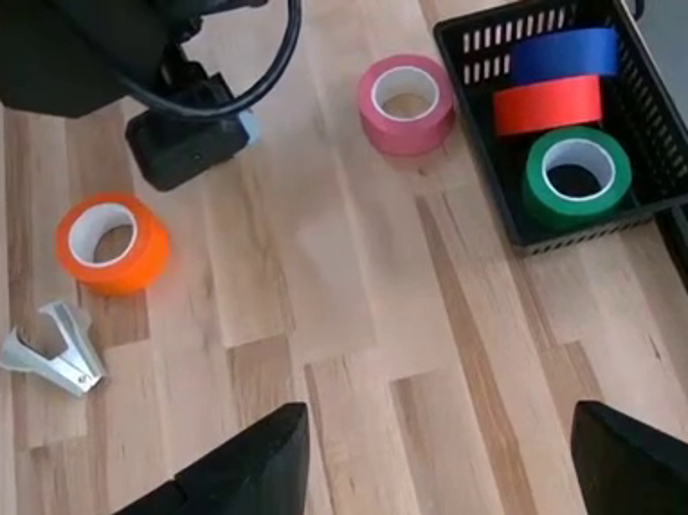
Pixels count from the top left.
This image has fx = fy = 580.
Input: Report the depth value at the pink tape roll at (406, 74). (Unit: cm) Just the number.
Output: 38.1
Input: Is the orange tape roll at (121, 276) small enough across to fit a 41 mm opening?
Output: No.
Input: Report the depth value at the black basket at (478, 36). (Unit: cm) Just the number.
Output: 36.1
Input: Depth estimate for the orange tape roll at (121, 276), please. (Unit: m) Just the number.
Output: 0.346
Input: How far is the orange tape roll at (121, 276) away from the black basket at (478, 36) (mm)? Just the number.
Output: 263
